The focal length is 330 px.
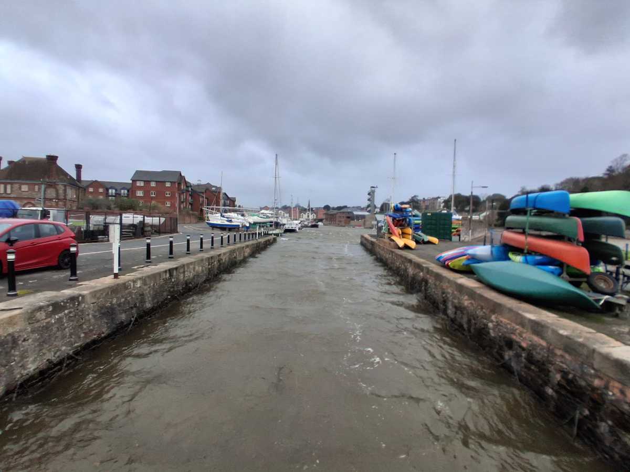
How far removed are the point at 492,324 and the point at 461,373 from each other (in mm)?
1075

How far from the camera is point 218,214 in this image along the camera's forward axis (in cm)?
4669

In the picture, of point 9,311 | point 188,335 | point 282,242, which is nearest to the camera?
point 9,311

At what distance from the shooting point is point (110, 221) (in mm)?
21016

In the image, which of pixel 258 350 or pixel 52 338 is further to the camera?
pixel 258 350

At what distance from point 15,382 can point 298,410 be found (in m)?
3.25

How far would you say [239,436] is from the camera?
334cm

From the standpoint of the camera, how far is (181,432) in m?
3.38

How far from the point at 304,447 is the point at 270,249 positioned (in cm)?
2246

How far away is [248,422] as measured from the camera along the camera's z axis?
3.56m

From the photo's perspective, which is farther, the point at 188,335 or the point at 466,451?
the point at 188,335

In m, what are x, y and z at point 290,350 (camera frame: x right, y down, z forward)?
(-0.41, 1.94, 5.54)

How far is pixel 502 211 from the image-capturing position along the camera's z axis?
9164 mm

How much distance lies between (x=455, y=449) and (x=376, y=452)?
2.67ft

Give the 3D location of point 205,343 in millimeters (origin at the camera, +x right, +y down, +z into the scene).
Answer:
(-1914, 1877, 5684)

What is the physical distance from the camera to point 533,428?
11.7 feet

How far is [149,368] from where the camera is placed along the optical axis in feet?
15.5

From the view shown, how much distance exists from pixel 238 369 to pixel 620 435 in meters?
4.24

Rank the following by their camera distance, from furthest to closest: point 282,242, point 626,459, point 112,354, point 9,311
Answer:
1. point 282,242
2. point 112,354
3. point 9,311
4. point 626,459

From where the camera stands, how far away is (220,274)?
1270cm

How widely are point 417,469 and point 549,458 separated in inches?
52.2

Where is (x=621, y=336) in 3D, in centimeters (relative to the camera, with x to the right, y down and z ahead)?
(373, 122, 397)

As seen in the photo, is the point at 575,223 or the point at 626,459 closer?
the point at 626,459
